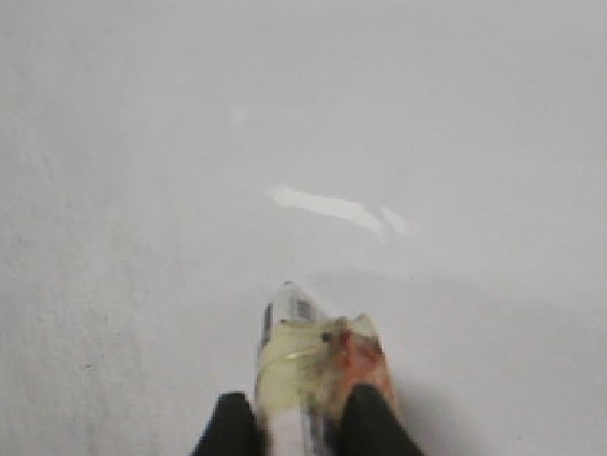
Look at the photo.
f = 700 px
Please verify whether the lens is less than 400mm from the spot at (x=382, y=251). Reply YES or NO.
YES
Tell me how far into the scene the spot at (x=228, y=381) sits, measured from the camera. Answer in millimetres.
245mm or so.
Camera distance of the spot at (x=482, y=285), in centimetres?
Close to 18.7cm.
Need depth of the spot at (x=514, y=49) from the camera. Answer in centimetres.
Close to 18.5cm.
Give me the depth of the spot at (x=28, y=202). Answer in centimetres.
The spot at (x=28, y=202) sits about 33.5cm away.
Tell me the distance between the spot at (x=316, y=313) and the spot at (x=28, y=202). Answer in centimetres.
Roughly 23.8cm.
